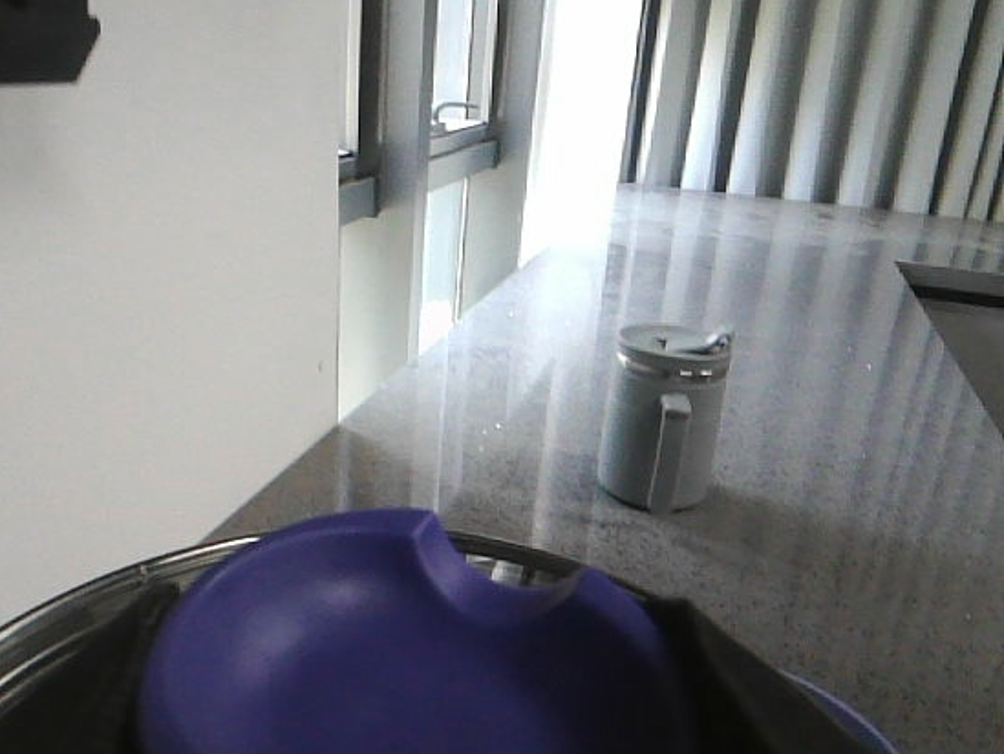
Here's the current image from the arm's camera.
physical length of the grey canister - 14 centimeters
